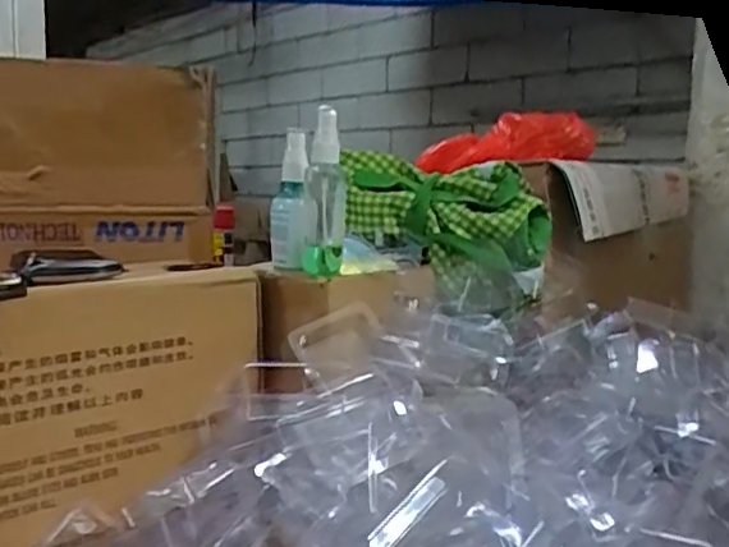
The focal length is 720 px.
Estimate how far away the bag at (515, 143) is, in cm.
82.7
